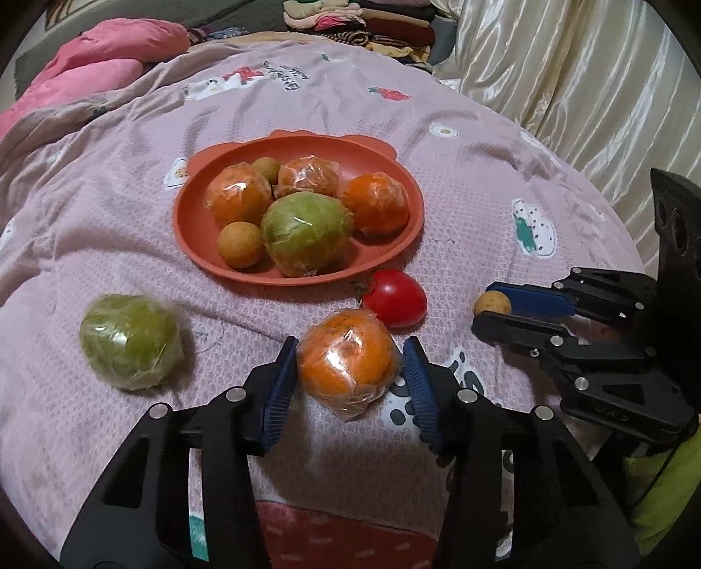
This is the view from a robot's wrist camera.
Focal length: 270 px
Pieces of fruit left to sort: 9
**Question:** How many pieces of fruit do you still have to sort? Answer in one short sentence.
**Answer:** I have 9 pieces of fruit left to sort.

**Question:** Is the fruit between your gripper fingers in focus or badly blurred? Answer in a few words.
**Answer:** In reasonably clear focus

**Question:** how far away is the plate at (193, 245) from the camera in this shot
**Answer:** 12.7 cm

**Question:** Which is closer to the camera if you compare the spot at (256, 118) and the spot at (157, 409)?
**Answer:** the spot at (157, 409)

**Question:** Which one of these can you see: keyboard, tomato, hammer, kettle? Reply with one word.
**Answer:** Tomato

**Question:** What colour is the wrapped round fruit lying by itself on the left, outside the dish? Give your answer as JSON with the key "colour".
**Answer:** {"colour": "green"}

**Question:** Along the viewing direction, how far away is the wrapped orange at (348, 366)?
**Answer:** 9.6 cm

